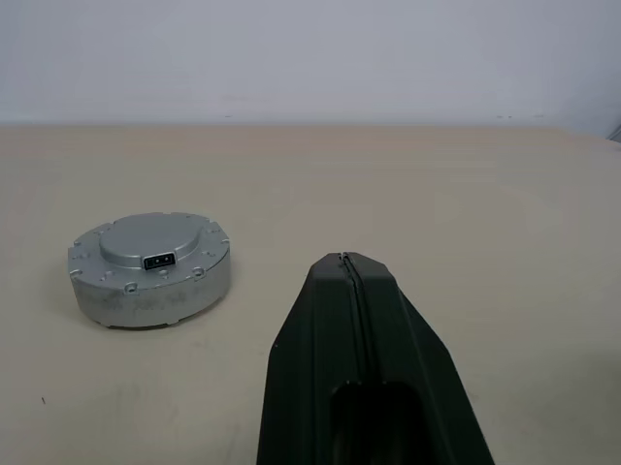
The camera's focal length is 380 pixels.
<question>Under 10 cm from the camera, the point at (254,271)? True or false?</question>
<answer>False.</answer>
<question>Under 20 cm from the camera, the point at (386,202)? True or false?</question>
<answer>False.</answer>
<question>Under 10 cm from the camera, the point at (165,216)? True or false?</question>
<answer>False.</answer>
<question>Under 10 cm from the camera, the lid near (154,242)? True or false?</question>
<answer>False.</answer>
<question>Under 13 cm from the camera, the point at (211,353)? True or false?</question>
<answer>False.</answer>
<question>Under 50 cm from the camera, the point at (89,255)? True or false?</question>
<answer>True.</answer>
